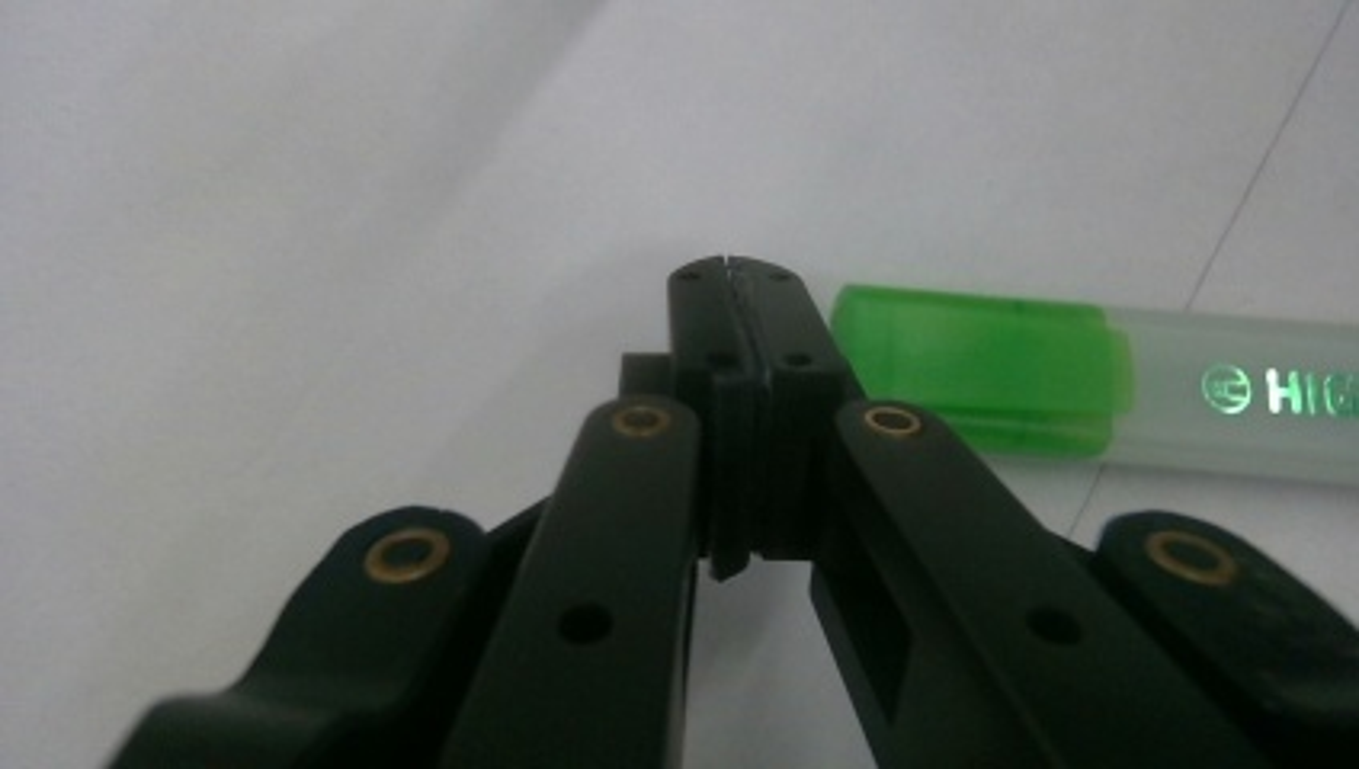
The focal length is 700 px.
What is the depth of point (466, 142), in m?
0.123
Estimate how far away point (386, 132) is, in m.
0.123
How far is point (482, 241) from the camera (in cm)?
11.9
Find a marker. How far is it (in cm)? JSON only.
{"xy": [1219, 392], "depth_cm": 10.2}
